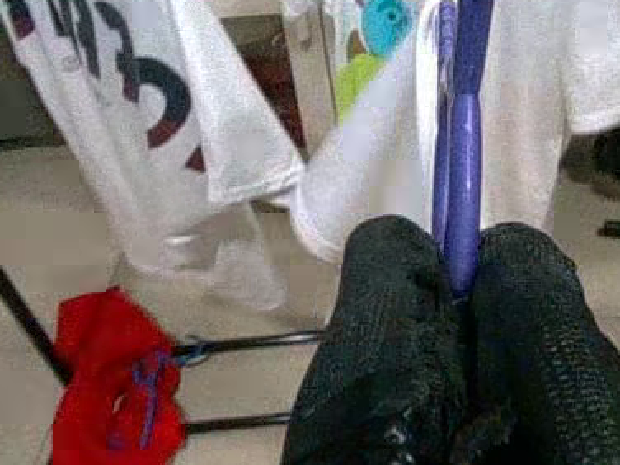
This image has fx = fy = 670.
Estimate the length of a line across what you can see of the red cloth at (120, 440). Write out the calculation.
Real size ≈ 15.9 cm
Edges: (52, 432), (179, 448)
Apparent size = √((179 − 52)² + (448 − 432)²) = 128 px
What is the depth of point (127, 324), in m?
0.98
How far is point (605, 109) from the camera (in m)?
0.53
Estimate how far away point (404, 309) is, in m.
0.07
